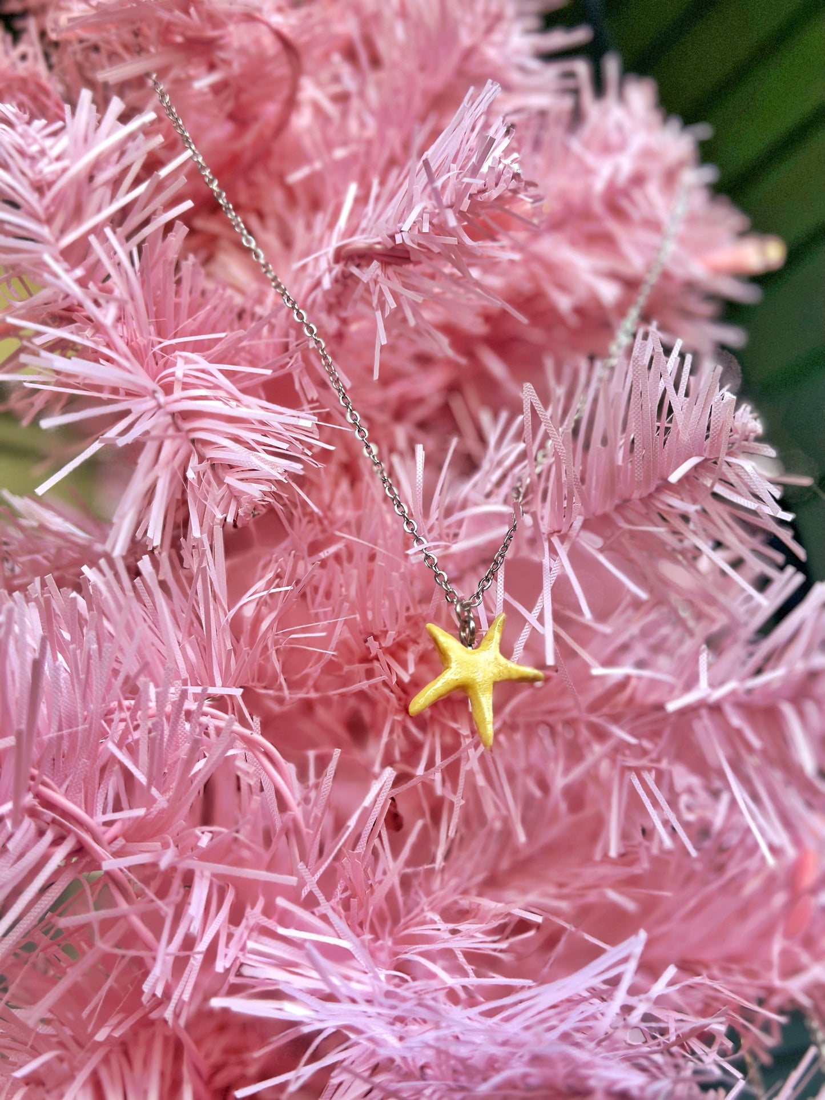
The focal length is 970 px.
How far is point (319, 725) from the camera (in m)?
0.148
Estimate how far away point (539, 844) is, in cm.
14.9
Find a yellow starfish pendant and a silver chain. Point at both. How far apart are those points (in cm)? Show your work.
Yellow starfish pendant: at (472, 675), depth ~ 13.6 cm
Silver chain: at (343, 398), depth ~ 14.3 cm
Difference in the image plane ~ 4.4 cm
Depth difference = 14.3 - 13.6 = 0.7 cm
Total distance = sqrt(difference in the image plane**2 + depth difference**2) = sqrt(4.4**2 + 0.7**2) = 4.5 cm
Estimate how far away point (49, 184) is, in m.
0.116
